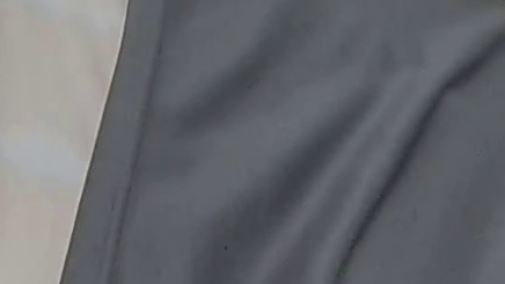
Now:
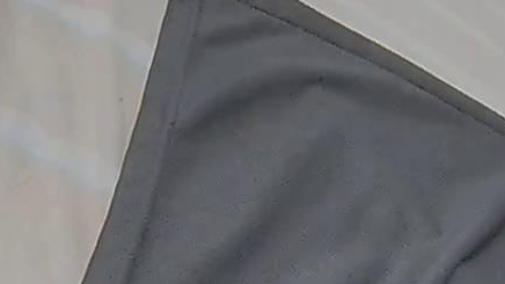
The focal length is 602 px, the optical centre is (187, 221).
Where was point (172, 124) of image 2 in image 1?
out of view
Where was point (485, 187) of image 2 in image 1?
[461, 28]
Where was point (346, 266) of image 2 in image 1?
[345, 87]
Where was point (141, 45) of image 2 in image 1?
out of view
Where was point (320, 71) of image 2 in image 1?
out of view
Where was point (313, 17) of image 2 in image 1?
out of view
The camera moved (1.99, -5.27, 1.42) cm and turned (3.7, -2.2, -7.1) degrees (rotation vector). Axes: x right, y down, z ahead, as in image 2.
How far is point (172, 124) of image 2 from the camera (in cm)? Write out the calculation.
In image 1: out of view, so can't triangulate
Depth by eye: about 25.4 cm
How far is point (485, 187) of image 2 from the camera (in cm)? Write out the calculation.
In image 1: (461, 28)
Lens distortion: too large to triangulate
Depth by eye: about 32.6 cm
